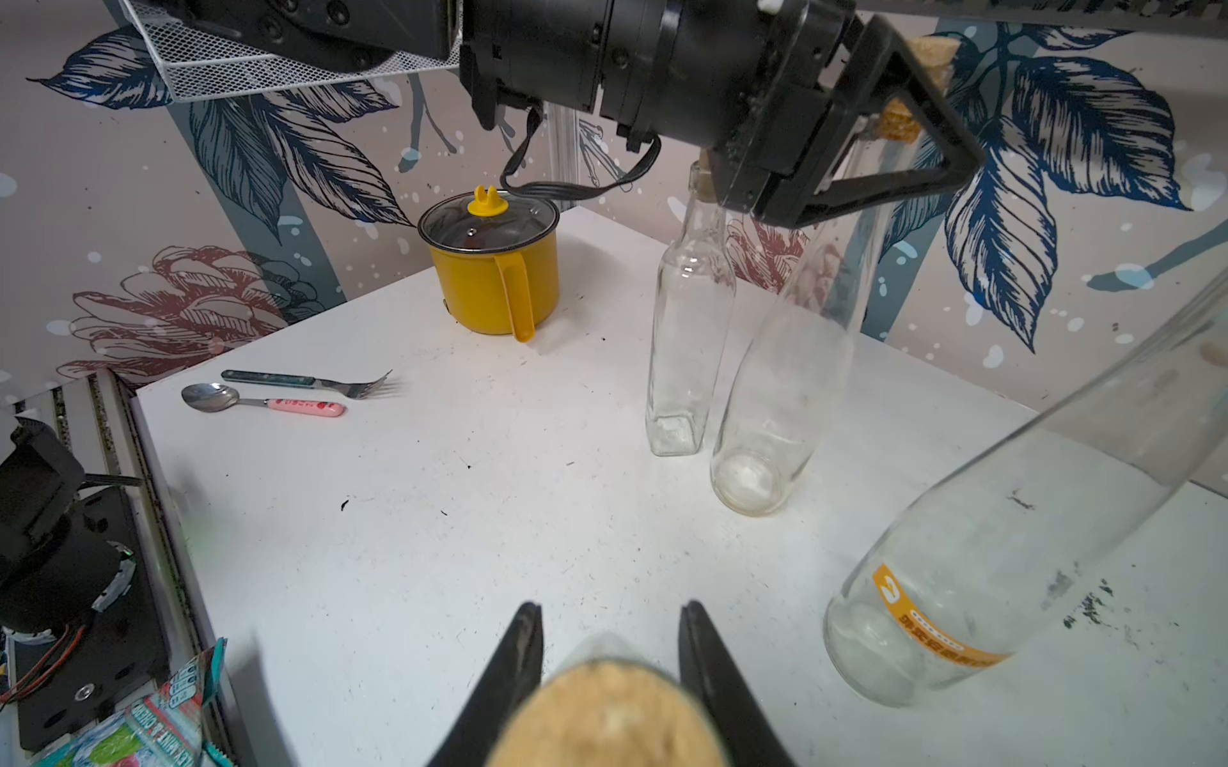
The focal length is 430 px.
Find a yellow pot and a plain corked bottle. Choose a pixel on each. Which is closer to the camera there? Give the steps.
Yellow pot: pixel (492, 241), depth ~ 49.4 cm
Plain corked bottle: pixel (697, 283), depth ~ 32.1 cm
Compare the depths: 32.1 < 49.4
Closer to the camera: plain corked bottle
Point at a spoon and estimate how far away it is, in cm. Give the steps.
Location: (211, 397)
Edges: (181, 396), (336, 402)
Span in the image = sqrt((336 - 181)**2 + (402 - 396)**2) = 155 px
Physical span ~ 16.8 cm
Depth = focal length * physical span / span in the image = 430 * 16.8 / 155 = 46.6 cm
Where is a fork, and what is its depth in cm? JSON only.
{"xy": [300, 381], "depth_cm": 50.2}
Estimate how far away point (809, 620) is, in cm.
33.7
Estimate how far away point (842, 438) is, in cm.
46.4
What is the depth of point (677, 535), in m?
0.385
